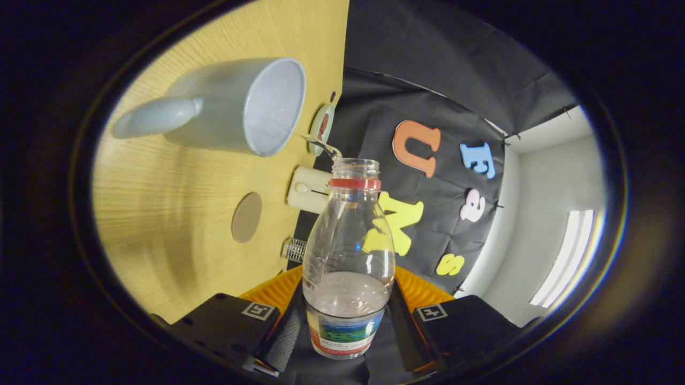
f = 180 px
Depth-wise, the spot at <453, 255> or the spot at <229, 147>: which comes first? Pretty sure it's the spot at <229, 147>.
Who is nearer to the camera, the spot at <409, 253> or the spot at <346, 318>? The spot at <346, 318>.
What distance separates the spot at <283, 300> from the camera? 3.1 inches or so.
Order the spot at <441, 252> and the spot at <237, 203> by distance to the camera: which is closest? The spot at <237, 203> is the nearer one.
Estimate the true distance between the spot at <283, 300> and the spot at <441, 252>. I get 45.8 inches.
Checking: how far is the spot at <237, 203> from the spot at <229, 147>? My estimate is 8.7 inches.
